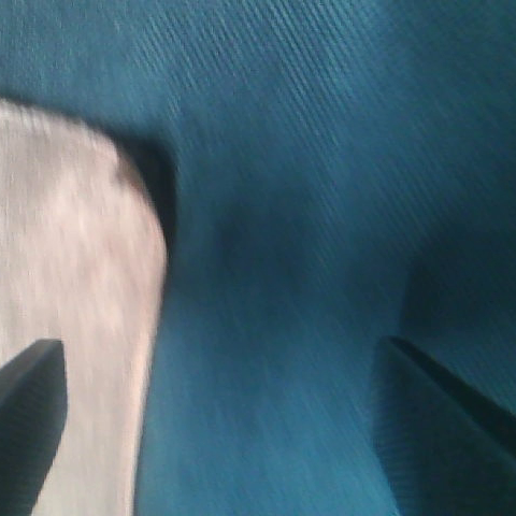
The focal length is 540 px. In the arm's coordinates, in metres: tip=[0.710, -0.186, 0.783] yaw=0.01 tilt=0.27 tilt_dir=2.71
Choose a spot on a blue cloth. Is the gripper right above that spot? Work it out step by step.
Blue cloth: pixel (380, 203)
Where the gripper would land: (241, 323)
Gap right in the image ≈ 0.033 m
Gap up in the image ≈ 0.036 m
Image right, in the arm's axes = (cos(yaw), sin(yaw)) = (cos(0.01), sin(0.01)) = (1.000, 0.010)
Image up, in the arm's axes = (-sin(yaw), cos(yaw)) = (-0.010, 1.000)
Move = gap right × image right + gap up × image up = 0.033 × (1.000, 0.010) + 0.036 × (-0.010, 1.000) = (0.033, 0.036) m
New position = tip + move = (0.710, -0.186) + (0.033, 0.036) = (0.743, -0.150) m
Length of the move = √(0.033² + 0.036²) = 0.049 m
Lined up (within 0.02 m)? 0.049 ≥ 0.02, so no
